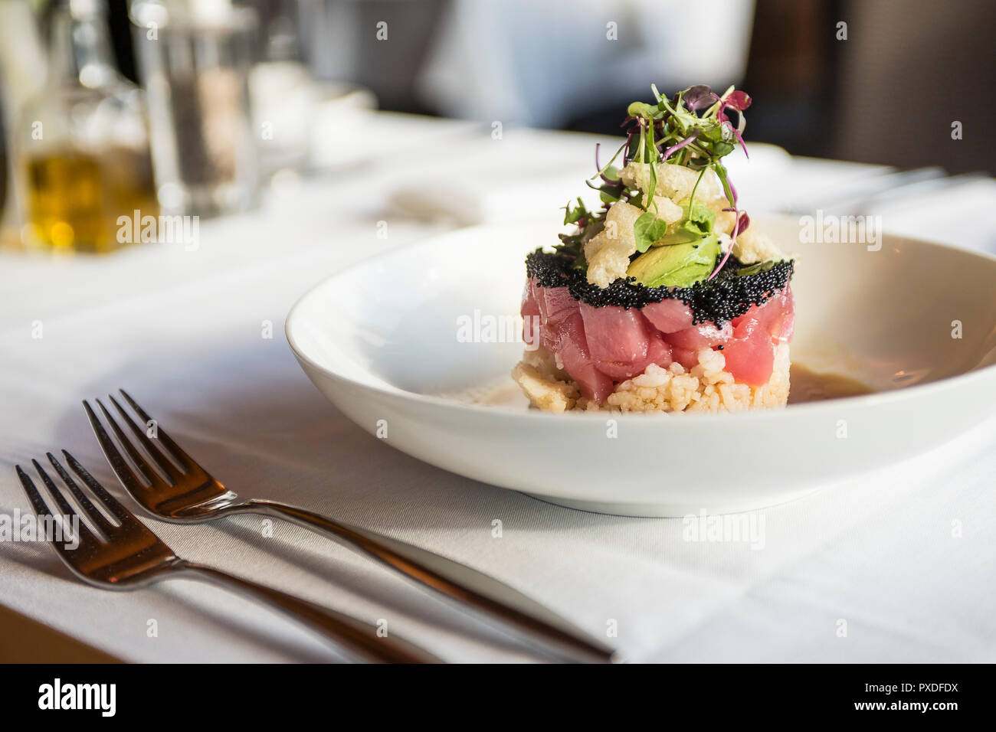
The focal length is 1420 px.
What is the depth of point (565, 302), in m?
0.437
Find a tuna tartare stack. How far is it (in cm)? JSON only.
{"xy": [661, 277], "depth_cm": 41.7}
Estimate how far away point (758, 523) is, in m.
0.387
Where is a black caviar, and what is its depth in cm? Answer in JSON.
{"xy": [637, 295], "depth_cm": 41.7}
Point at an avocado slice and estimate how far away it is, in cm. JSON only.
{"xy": [676, 263], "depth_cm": 41.5}
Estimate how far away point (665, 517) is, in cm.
39.2
